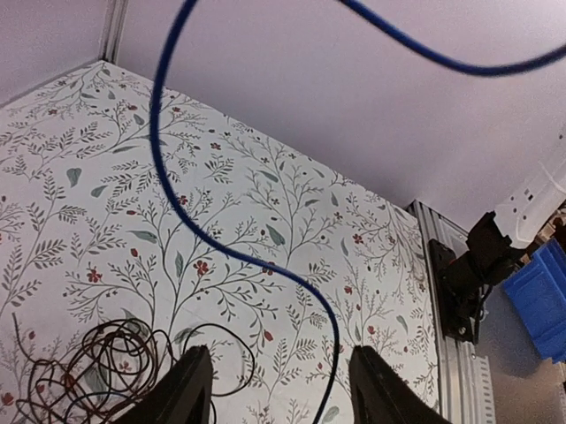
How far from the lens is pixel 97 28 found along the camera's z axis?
1.475ft

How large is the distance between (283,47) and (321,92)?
0.348ft

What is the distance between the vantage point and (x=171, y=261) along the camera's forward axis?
279mm

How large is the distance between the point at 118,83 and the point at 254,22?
260 millimetres

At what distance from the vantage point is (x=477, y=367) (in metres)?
0.342

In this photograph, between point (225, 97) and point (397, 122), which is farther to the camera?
point (225, 97)

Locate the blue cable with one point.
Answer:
(168,190)

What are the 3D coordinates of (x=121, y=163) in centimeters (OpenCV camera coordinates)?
(-19.4, -5.4, 33.2)

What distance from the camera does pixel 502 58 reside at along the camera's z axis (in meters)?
0.389

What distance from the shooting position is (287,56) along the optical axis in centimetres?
48.3

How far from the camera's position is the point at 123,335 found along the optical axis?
20.9 cm

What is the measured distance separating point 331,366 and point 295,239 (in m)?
0.161

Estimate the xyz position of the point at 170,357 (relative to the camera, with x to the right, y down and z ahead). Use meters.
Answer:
(-0.090, 0.123, 0.217)

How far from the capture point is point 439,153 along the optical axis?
1.747 ft

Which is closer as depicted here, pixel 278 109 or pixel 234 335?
pixel 234 335

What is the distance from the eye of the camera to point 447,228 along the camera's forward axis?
0.590 meters

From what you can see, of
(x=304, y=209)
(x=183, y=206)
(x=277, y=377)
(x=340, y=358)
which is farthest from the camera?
(x=304, y=209)

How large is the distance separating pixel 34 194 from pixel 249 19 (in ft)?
1.407
